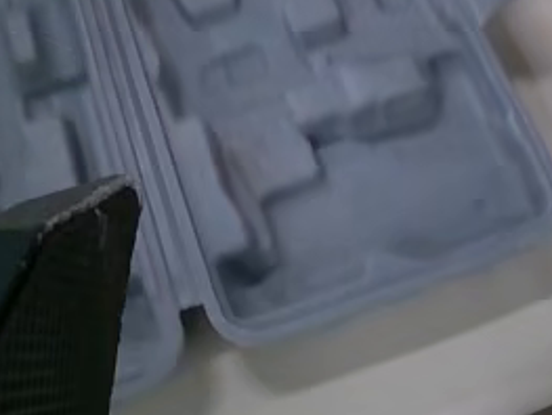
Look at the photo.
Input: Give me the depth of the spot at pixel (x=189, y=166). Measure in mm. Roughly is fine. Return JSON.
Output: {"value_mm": 280}
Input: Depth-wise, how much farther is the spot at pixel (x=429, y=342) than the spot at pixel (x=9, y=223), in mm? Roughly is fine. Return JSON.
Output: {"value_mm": 180}
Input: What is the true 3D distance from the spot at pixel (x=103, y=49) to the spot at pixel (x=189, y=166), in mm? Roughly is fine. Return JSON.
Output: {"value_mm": 57}
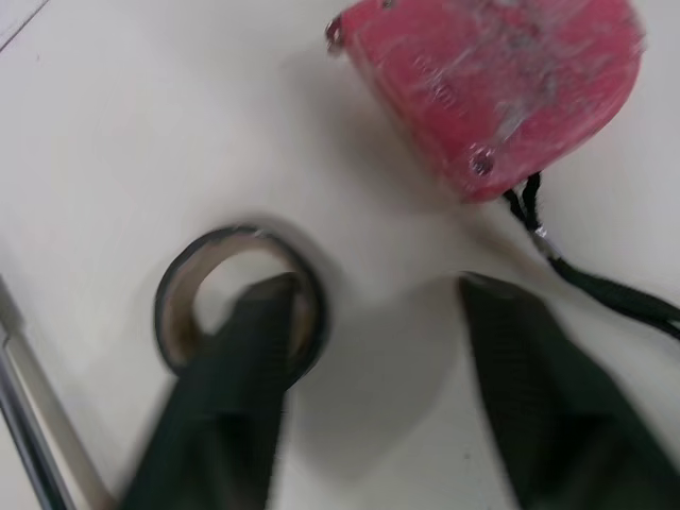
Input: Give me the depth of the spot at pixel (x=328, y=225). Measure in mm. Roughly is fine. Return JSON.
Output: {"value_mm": 106}
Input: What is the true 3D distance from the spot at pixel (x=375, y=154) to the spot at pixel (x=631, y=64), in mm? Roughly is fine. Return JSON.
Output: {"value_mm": 59}
